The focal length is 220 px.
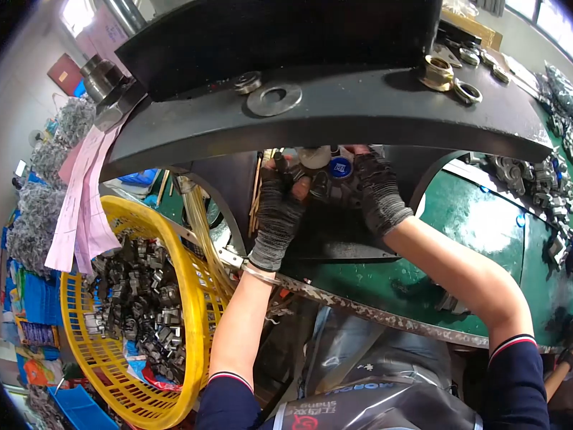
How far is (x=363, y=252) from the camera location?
0.992 ft

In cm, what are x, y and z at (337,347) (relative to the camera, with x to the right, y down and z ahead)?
(10.6, 28.3, 39.9)

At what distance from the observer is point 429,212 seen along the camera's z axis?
31.3 cm

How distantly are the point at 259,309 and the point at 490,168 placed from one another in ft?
1.708

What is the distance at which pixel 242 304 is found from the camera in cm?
26.4

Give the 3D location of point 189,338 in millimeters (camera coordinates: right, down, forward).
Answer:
(-138, 170, 250)

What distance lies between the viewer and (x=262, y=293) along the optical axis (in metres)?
0.281

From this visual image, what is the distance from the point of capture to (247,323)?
0.264 meters

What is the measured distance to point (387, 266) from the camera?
301 millimetres

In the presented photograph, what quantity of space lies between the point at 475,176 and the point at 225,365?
53.8cm

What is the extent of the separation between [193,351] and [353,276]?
260 millimetres

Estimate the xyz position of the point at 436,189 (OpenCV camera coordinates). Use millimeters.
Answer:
(262, -49, 321)

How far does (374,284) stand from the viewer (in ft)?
0.973

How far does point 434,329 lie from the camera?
0.802 feet

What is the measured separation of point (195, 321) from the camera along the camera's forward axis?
0.266m
